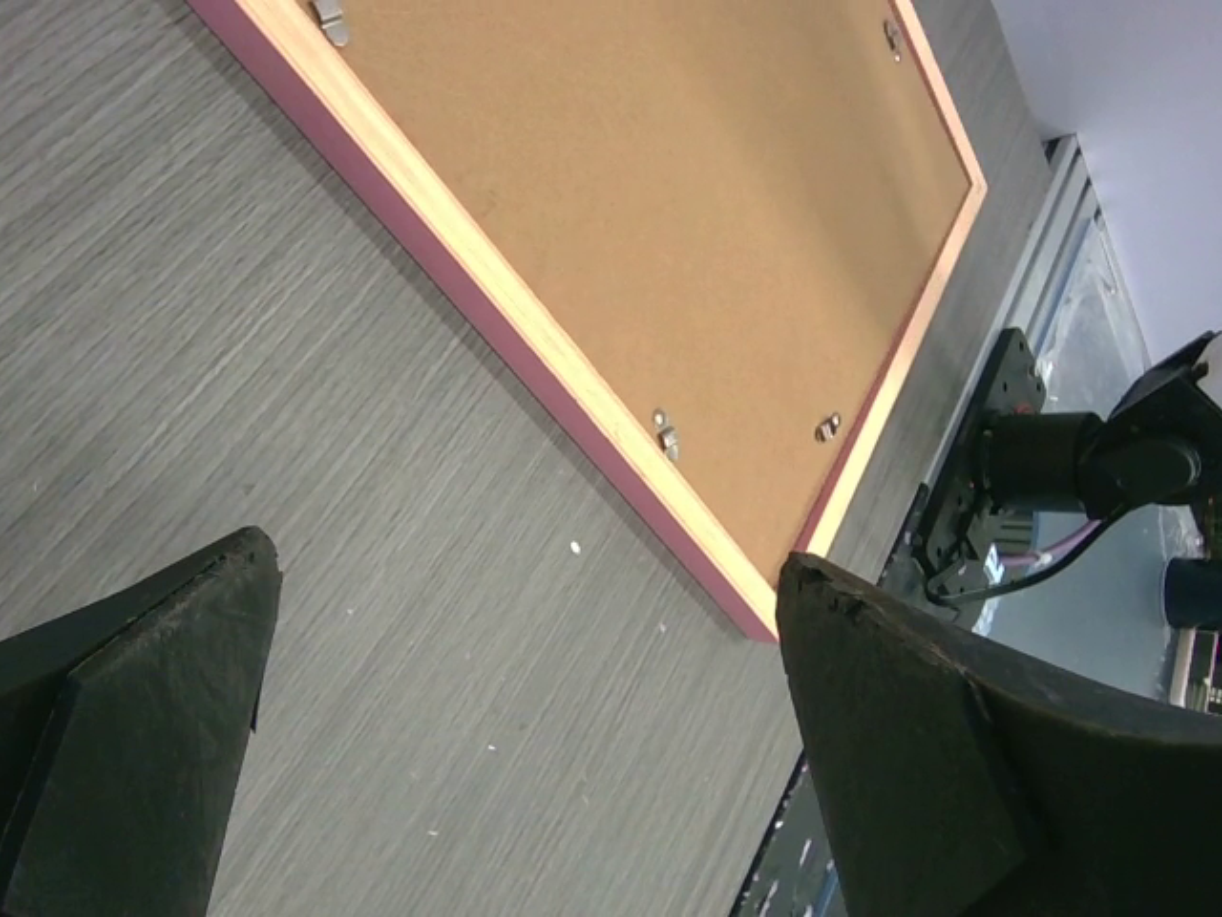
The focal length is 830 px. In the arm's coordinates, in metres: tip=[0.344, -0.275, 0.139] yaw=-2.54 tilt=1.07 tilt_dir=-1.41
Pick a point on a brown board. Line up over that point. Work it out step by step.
Brown board: at (674, 182)
Where the gripper would land: (277, 537)
Gap right in the picture ~ 0.166 m
Gap up in the picture ~ 0.147 m
Picture right, in the arm's axes = (cos(yaw), sin(yaw)) = (cos(-2.54), sin(-2.54)) = (-0.824, -0.566)
Picture up, in the arm's axes = (-sin(yaw), cos(yaw)) = (0.566, -0.824)
Move = gap right * picture right + gap up * picture up = 0.166 * (-0.824, -0.566) + 0.147 * (0.566, -0.824) = (-0.054, -0.215) m
Target = tip + move = (0.344, -0.275) + (-0.054, -0.215) = (0.290, -0.490) m
Distance to move = sqrt((-0.054)**2 + (-0.215)**2) = 0.222 m
Lined up already (within 0.02 m)? 0.222 >= 0.02, so no
